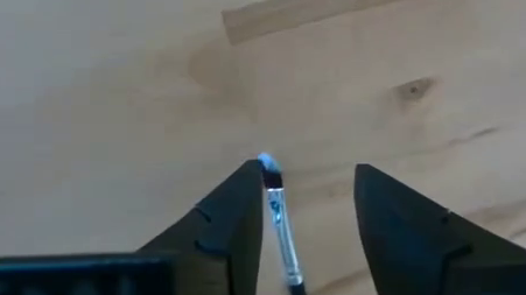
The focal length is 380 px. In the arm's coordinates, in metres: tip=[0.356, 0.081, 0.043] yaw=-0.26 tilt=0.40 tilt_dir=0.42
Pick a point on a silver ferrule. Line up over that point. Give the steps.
Silver ferrule: pixel (274, 192)
Going straight down, the gripper lands at: (280, 156)
Gap right in the image ≈ -0.002 m
Gap up in the image ≈ -0.014 m
Image right, in the arm's axes = (cos(yaw), sin(yaw)) = (cos(-0.26), sin(-0.26)) = (0.966, -0.257)
Image up, in the arm's axes = (-sin(yaw), cos(yaw)) = (0.257, 0.966)
Move = gap right × image right + gap up × image up = -0.002 × (0.966, -0.257) + (-0.014) × (0.257, 0.966) = (-0.006, -0.013) m
Target = tip + move = (0.356, 0.081) + (-0.006, -0.013) = (0.350, 0.068) m
Length of the move = √((-0.006)² + (-0.013)²) = 0.014 m
Lined up before the move (within 0.02 m)? 0.014 < 0.02, so yes
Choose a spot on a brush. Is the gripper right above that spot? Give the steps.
Brush: pixel (290, 268)
Going straight down, the gripper lands at: (280, 156)
Gap right in the image ≈ 0.005 m
Gap up in the image ≈ -0.045 m
Image right, in the arm's axes = (cos(yaw), sin(yaw)) = (cos(-0.26), sin(-0.26)) = (0.966, -0.257)
Image up, in the arm's axes = (-sin(yaw), cos(yaw)) = (0.257, 0.966)
Move = gap right × image right + gap up × image up = 0.005 × (0.966, -0.257) + (-0.045) × (0.257, 0.966) = (-0.007, -0.045) m
Target = tip + move = (0.356, 0.081) + (-0.007, -0.045) = (0.349, 0.036) m
Length of the move = √((-0.007)² + (-0.045)²) = 0.046 m
Lined up (within 0.02 m)? 0.046 ≥ 0.02, so no
